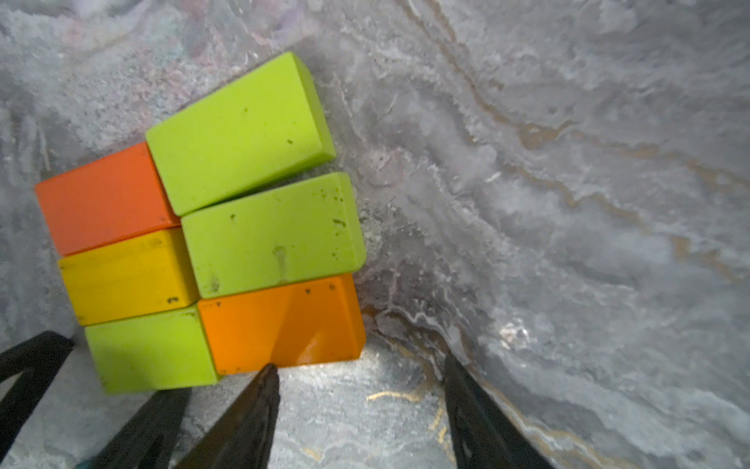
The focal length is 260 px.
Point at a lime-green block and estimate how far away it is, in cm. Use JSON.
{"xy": [285, 235], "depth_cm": 8.5}
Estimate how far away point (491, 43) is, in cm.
8.0
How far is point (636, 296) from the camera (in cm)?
8.2
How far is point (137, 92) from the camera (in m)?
0.103
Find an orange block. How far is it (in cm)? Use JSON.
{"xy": [102, 204], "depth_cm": 9.5}
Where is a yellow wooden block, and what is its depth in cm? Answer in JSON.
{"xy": [129, 279], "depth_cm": 9.9}
